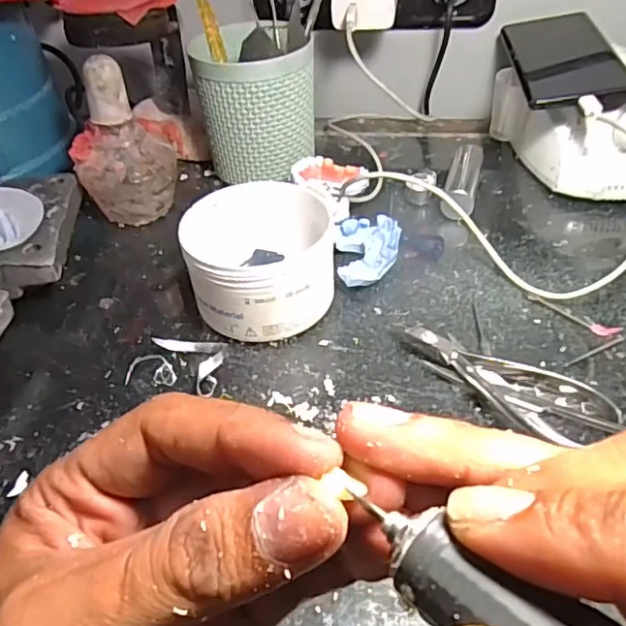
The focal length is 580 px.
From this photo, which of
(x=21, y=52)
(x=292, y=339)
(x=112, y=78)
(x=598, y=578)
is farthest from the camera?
(x=21, y=52)

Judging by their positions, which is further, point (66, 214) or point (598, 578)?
point (66, 214)

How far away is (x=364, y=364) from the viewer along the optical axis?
34.4 cm

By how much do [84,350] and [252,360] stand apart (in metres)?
0.11

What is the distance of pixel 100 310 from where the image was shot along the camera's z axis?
39.3 centimetres

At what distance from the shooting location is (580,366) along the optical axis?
33.3 cm

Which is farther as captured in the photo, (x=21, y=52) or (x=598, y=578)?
(x=21, y=52)

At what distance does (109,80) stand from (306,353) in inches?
9.37

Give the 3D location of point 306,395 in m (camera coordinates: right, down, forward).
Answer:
(-0.004, 0.047, 0.328)

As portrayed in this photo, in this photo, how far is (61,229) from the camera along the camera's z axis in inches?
15.68

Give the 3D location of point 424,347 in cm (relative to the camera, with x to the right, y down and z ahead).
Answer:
(6.5, 2.0, 33.8)

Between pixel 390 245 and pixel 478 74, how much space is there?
0.893 ft

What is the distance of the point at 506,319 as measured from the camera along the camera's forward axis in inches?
14.46

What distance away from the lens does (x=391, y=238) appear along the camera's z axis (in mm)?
398

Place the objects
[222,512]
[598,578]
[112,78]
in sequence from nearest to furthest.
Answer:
[598,578]
[222,512]
[112,78]

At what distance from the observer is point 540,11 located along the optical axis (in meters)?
0.53

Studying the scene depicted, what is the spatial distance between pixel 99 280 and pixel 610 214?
385 millimetres

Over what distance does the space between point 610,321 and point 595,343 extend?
2.6 cm

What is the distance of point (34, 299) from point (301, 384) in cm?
20.5

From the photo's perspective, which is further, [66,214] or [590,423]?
[66,214]

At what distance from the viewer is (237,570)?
4.31 inches

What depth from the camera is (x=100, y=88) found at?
0.41 meters

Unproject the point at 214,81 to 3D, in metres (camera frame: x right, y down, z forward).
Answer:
(-0.072, -0.170, 0.428)
